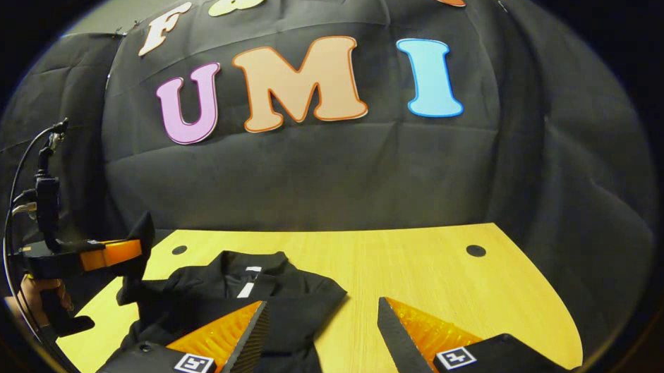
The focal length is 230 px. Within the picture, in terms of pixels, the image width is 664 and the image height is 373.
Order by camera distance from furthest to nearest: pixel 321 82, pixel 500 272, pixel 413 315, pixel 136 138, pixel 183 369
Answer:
1. pixel 136 138
2. pixel 321 82
3. pixel 500 272
4. pixel 413 315
5. pixel 183 369

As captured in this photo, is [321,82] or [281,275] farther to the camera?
[321,82]

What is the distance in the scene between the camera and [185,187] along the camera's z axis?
2.340 ft

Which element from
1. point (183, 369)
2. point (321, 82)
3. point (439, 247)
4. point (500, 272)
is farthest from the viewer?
point (321, 82)

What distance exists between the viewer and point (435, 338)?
0.259 feet

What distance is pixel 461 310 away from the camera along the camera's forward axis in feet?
1.01

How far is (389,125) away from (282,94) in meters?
0.30

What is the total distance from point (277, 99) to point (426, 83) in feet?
1.38

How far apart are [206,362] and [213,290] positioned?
420mm

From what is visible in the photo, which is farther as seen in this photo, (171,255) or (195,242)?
(195,242)

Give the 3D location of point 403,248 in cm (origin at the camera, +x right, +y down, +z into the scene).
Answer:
(17.8, 16.5, 53.3)

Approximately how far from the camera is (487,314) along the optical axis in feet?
0.93

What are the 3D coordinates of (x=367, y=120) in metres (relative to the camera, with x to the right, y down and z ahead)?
(0.099, -0.209, 0.613)

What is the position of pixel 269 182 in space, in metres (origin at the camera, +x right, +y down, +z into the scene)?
(-0.185, -0.017, 0.685)

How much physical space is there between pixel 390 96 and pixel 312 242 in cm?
50.2

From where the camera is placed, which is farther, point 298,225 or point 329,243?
point 298,225

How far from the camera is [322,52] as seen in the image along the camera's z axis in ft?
1.86

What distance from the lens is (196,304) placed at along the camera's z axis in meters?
0.33

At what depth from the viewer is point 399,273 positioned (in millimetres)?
438

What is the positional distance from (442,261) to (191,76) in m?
0.96

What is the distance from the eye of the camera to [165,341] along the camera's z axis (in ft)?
0.75

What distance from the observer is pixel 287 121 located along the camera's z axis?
63.2cm

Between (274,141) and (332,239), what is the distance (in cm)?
35.5
